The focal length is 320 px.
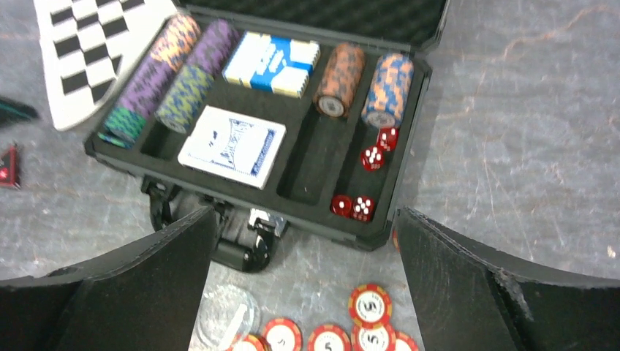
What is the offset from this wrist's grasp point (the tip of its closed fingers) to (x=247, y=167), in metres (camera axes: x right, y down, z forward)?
(-0.056, -0.026, 0.149)

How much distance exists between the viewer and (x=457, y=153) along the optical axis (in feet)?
1.135

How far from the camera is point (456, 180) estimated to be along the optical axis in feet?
1.098

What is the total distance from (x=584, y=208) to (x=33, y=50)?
0.748m

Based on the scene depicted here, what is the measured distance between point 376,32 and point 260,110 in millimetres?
160

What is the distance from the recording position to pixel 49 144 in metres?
0.409

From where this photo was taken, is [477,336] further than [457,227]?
No

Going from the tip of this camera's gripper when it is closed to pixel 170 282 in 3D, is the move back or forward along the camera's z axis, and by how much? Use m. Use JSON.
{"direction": "back", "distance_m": 0.049}

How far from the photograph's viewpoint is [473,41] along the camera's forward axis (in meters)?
0.400

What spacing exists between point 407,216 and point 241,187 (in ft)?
0.642

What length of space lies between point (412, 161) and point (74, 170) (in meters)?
0.408

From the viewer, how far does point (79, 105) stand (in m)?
0.425

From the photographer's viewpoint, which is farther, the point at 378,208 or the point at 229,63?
the point at 229,63

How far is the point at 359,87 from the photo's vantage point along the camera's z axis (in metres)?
0.327

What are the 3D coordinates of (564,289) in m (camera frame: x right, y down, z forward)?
(0.043, 0.019, 0.052)

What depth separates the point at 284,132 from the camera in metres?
0.310

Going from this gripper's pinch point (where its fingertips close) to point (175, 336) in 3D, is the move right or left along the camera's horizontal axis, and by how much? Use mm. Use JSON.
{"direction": "left", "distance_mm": 42}

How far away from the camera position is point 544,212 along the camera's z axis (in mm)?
314

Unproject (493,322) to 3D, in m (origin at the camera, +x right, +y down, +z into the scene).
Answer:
(0.042, 0.033, 0.072)

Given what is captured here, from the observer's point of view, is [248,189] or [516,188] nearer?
[248,189]

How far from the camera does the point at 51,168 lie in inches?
15.52

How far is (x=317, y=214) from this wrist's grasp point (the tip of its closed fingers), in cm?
13.4

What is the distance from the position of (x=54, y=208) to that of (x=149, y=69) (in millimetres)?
202

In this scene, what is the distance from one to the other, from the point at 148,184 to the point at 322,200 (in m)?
0.177

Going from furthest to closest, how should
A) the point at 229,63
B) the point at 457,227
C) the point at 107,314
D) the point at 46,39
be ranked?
the point at 46,39, the point at 229,63, the point at 457,227, the point at 107,314

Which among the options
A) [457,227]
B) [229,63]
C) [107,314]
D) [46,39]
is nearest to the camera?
[107,314]

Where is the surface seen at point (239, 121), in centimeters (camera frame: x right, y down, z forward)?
(-6.9, -5.6, 31.8)
